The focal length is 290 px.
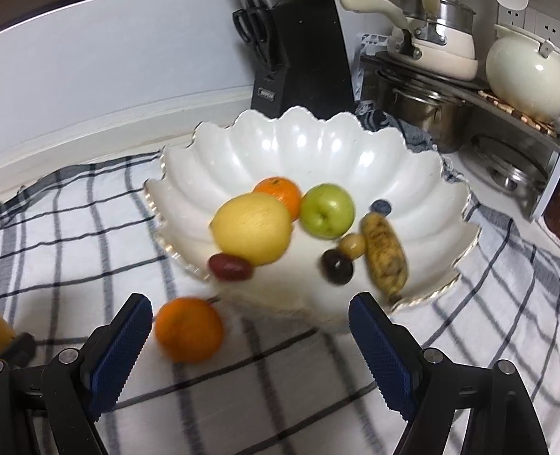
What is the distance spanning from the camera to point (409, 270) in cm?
22.4

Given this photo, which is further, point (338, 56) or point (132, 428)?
point (338, 56)

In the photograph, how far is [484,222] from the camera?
292 millimetres

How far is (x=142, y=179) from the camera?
13.27 inches

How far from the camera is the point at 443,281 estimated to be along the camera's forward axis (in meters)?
0.16

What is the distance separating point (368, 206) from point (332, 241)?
75 millimetres

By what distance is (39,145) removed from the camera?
31.9 cm

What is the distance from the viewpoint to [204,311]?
0.570 feet

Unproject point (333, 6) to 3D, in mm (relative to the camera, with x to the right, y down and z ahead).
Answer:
(84, -306, 314)

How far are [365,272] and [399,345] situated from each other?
159mm

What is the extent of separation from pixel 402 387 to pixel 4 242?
1.326ft

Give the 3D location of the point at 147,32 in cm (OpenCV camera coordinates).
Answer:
(-18.6, -28.4, 31.6)

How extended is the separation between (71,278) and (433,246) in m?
0.33

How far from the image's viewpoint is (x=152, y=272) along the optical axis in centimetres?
23.3

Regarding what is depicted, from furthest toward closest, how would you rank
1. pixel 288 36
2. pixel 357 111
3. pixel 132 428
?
1. pixel 357 111
2. pixel 288 36
3. pixel 132 428

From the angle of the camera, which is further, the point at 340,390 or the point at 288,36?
the point at 288,36

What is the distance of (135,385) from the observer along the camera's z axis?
0.517 ft

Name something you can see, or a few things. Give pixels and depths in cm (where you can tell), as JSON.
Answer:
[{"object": "green apple", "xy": [327, 208], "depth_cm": 23.8}, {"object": "orange", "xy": [189, 329], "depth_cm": 16.3}, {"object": "cream kettle", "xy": [527, 77]}, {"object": "black knife block", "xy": [302, 53], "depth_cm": 33.9}, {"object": "white scalloped bowl", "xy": [292, 147], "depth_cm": 34.3}, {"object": "banana", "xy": [384, 255], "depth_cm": 21.6}]
